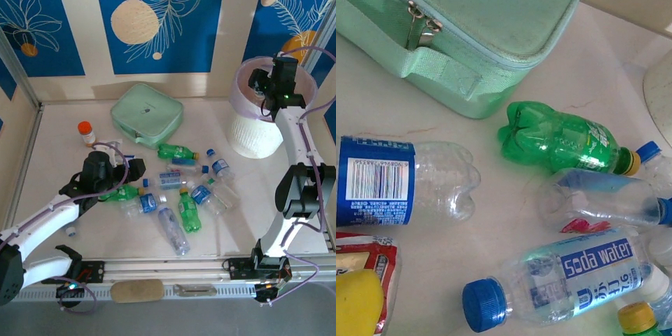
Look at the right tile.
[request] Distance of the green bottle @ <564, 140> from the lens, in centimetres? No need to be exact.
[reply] 28 cm.
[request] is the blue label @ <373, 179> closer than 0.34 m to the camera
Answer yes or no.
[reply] Yes.
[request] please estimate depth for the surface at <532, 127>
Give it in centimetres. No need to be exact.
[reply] 27 cm.
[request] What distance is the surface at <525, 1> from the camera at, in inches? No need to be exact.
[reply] 11 in.
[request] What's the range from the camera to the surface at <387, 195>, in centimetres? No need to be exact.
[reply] 19 cm.
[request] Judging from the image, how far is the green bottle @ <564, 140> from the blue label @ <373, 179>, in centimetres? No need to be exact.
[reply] 16 cm.
